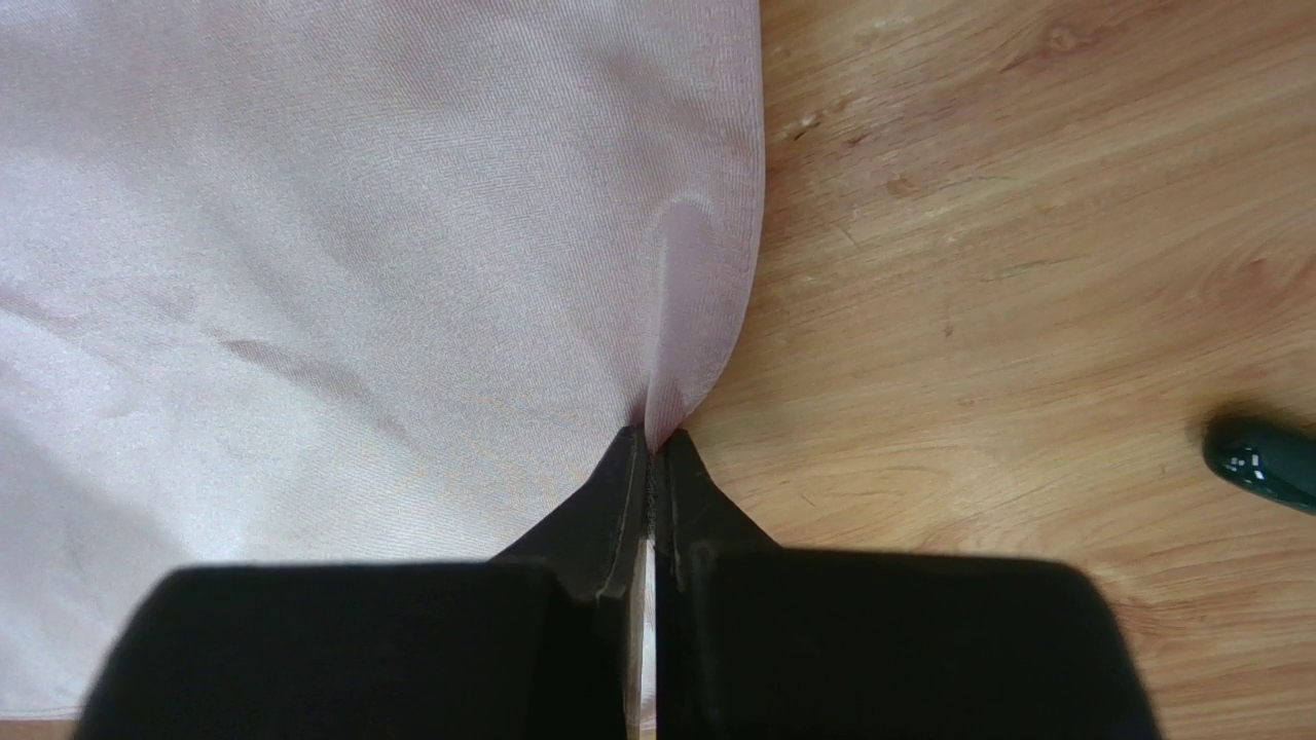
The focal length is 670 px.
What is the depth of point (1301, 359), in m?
0.124
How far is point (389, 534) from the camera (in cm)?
18.4
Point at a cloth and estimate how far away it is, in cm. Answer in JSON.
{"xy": [381, 214], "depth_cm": 12.8}
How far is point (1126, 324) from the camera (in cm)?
12.4
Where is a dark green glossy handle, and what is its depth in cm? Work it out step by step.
Pixel: (1258, 453)
Edges: (1253, 492), (1277, 426)
Span in pixels = √((1277 − 1253)² + (492 − 426)²) = 70 px
Real span ≈ 1.4 cm
Depth = focal length × real span ÷ span in pixels = 670 × 1.4 ÷ 70 = 13.4 cm
